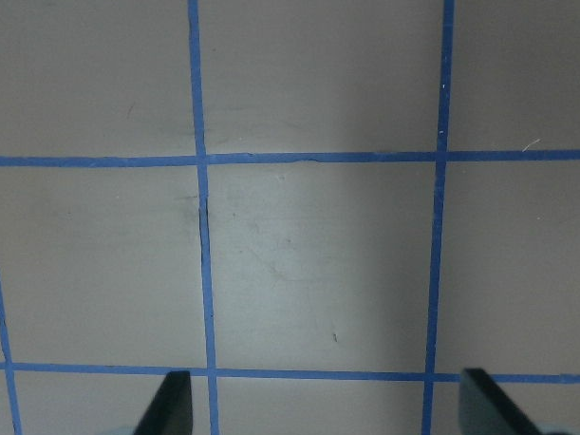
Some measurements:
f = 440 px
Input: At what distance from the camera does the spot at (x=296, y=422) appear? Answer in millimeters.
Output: 499 mm
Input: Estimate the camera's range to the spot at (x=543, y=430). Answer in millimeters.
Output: 481 mm
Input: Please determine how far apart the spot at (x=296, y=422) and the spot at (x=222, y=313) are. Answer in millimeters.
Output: 153 mm
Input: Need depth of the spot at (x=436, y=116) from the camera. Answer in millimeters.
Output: 428 mm
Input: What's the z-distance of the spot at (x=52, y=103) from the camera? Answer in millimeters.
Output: 450 mm
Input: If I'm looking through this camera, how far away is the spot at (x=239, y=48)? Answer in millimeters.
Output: 428 mm
